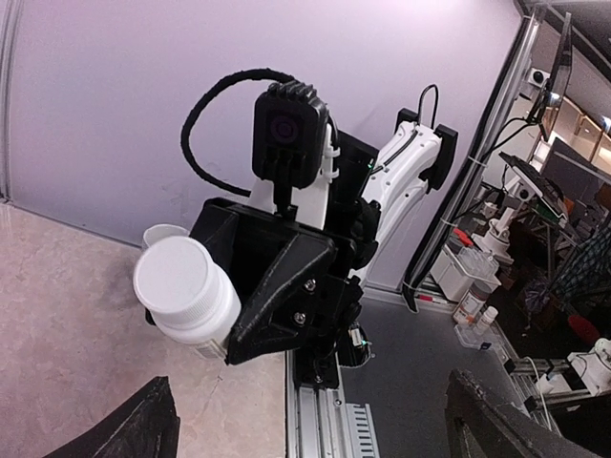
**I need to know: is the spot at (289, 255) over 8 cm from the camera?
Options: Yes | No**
Yes

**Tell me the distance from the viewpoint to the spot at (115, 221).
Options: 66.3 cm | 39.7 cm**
66.3 cm

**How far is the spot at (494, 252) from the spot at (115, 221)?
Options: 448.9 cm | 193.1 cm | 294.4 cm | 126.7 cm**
126.7 cm

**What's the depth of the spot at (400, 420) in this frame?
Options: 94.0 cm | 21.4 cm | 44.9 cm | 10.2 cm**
44.9 cm

